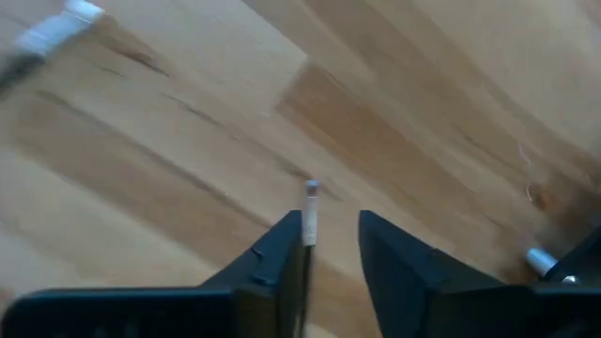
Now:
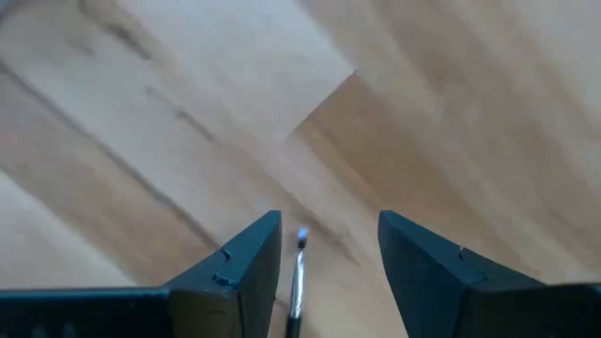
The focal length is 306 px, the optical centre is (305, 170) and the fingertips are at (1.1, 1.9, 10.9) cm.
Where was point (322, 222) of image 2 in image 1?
[308, 173]
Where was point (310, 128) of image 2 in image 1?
[285, 105]
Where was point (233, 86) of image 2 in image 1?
[224, 84]
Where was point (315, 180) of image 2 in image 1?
[297, 143]
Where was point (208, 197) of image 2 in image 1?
[222, 170]
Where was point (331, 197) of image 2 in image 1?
[311, 154]
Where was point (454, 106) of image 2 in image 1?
[383, 73]
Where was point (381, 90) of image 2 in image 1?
[330, 69]
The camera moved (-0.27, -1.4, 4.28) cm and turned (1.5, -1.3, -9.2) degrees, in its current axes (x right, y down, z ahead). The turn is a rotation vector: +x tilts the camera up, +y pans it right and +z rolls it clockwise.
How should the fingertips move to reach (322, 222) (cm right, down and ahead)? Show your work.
Match in image 1: (308, 173)
Lens distortion: small
Corrected for the turn = (308, 173) rotated by (-1.5, 1.3, 9.2) degrees = (314, 182)
Disparity in y = 182 - 222 = -40 px
Pixels from centre = 182 - 170 = 12 px
Depth = (focal length × move down - pixels from centre × move ahead) / disparity = (306 × (-1.4) - 12 × 4.28) / (-40) = (-428.4 - 51.36) / (-40) = -479.76 / (-40) = 12.0 cm
Right of the camera = (x - centre x) × depth / focal length = (322 - 305) × 12.0 / 306 = 0.7 cm
Down from the camera = (y - centre y) × depth / focal length = (222 - 170) × 12.0 / 306 = 2.0 cm
Offset = (right, down, depth) - fingertips = (0.7, 2.0, 12.0) - (1.1, 1.9, 10.9) = (-0.4, 0.1, 1.1) cm
If I closed now, would that point be between the fingertips? maybe
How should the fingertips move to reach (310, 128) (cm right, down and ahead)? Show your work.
Match in image 1: (285, 105)
Lens distortion: small
Corrected for the turn = (285, 105) rotated by (-1.5, 1.3, 9.2) degrees = (302, 112)
Disparity in y = 112 - 128 = -16 px
Pixels from centre = 112 - 170 = -58 px
Depth = (focal length × move down - pixels from centre × move ahead) / disparity = (306 × (-1.4) - (-58) × 4.28) / (-16) = (-428.4 - (-248.24)) / (-16) = -180.16 / (-16) = 11.3 cm
Right of the camera = (x - centre x) × depth / focal length = (310 - 305) × 11.3 / 306 = 0.2 cm
Down from the camera = (y - centre y) × depth / focal length = (128 - 170) × 11.3 / 306 = -1.6 cm
Offset = (right, down, depth) - fingertips = (0.2, -1.6, 11.3) - (1.1, 1.9, 10.9) = (-0.9, -3.5, 0.4) cm
If I closed now, would that point be between the fingertips? no
